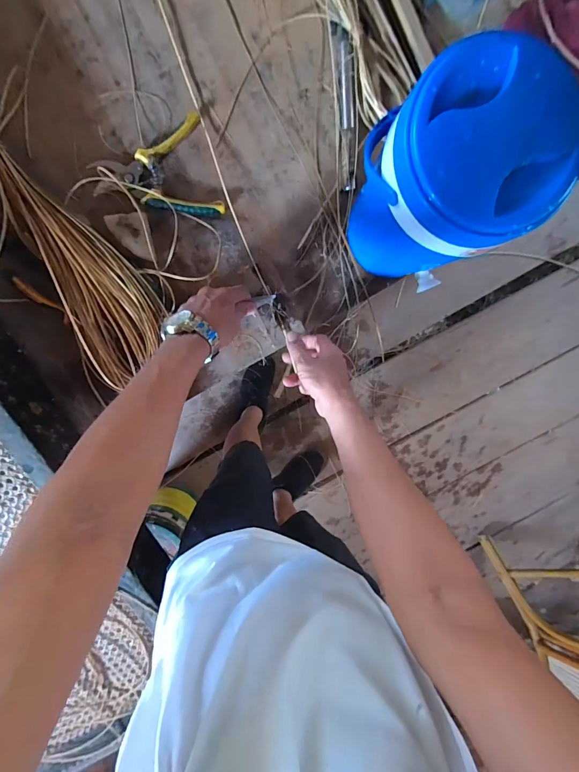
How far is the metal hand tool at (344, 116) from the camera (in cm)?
51.9
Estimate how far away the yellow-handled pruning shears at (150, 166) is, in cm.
50.9
